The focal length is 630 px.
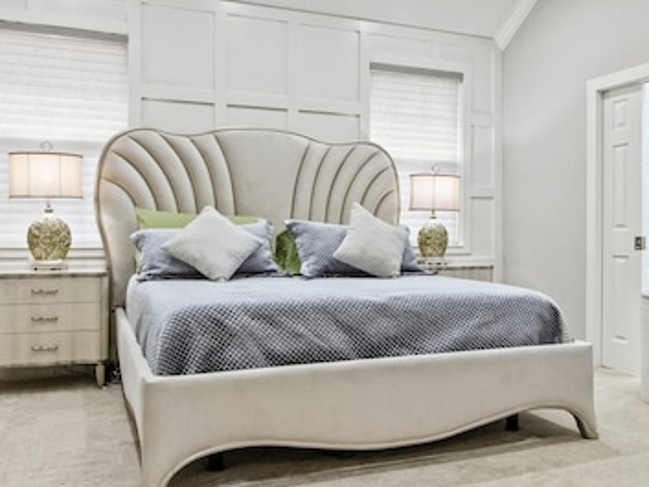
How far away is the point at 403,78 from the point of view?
16.8ft

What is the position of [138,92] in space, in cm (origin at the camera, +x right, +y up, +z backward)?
(-126, 103, -425)

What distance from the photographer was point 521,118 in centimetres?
513

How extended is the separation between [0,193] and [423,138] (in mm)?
3169

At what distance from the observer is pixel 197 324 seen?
229 centimetres

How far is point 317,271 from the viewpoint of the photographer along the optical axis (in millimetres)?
3628

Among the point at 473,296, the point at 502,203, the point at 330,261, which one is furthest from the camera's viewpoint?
the point at 502,203

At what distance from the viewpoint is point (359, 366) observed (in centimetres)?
245

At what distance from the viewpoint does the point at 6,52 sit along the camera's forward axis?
4.05m

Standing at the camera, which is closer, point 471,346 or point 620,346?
point 471,346

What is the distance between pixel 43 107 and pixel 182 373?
2695 millimetres

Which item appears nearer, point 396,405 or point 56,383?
point 396,405

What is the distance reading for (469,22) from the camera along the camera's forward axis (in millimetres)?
5093

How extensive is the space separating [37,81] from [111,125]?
531 mm

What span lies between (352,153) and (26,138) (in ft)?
7.40

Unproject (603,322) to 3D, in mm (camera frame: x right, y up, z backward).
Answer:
(1970, -552, -4419)

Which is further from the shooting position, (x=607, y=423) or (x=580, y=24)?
(x=580, y=24)

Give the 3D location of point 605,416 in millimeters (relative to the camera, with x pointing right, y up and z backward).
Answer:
(1429, -873, -3206)

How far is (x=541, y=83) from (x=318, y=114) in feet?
5.87

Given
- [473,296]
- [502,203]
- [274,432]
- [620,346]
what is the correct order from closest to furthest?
[274,432], [473,296], [620,346], [502,203]

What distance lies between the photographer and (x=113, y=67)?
14.1ft

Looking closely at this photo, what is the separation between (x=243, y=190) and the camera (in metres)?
4.38

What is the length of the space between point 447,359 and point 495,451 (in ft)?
1.55
